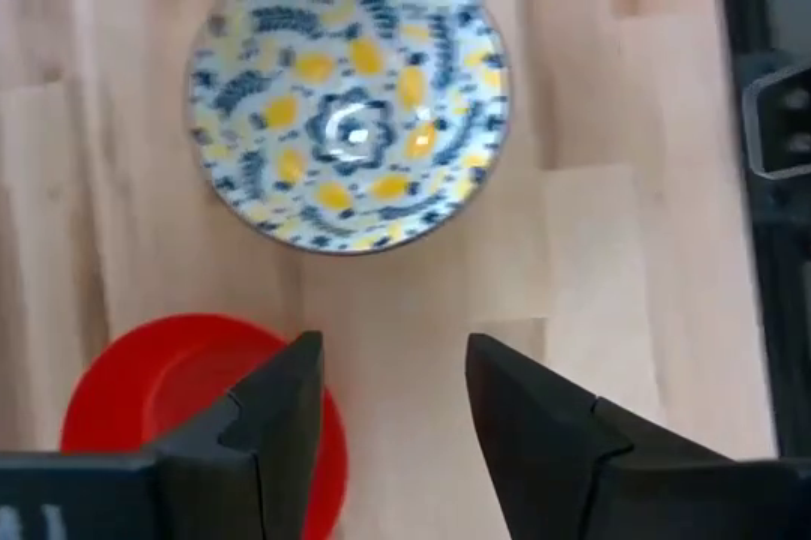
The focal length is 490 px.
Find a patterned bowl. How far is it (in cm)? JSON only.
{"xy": [350, 104], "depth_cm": 23.1}
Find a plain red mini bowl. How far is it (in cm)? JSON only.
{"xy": [170, 366], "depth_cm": 24.5}
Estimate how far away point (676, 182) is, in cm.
24.4
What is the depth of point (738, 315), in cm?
24.5
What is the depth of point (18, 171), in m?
0.25
